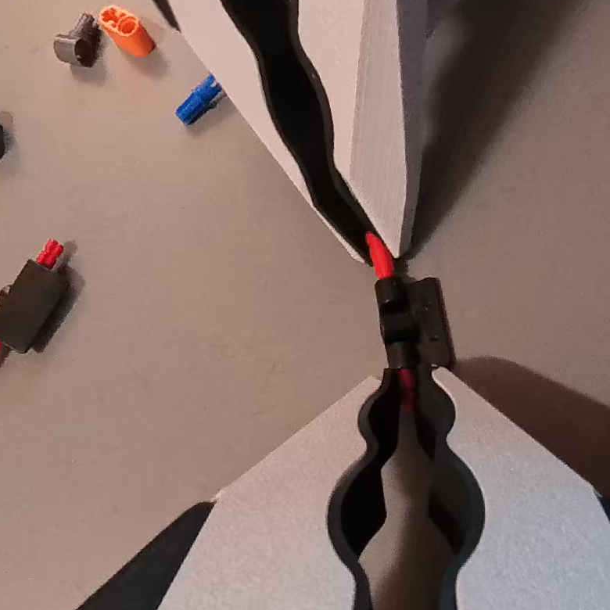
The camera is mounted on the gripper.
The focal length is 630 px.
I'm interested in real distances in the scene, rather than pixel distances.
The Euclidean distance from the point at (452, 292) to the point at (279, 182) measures 6 centimetres.
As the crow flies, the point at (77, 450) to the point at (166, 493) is 3 centimetres.
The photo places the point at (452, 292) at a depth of 16 centimetres.
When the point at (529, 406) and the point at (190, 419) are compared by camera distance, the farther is the point at (190, 419).
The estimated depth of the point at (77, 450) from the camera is 18 centimetres.
